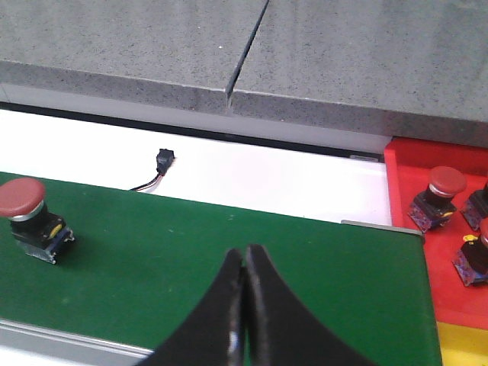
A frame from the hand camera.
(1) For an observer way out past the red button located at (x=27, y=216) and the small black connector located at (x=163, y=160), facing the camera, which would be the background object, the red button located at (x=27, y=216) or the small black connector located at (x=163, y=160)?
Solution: The red button
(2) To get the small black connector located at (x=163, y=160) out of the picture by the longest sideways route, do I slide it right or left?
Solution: Right
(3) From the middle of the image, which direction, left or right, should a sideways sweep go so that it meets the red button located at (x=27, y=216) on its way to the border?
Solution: Left
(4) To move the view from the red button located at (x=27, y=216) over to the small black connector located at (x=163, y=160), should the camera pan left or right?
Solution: Right
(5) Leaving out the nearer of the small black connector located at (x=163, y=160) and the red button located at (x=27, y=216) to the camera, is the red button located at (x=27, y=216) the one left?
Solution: No
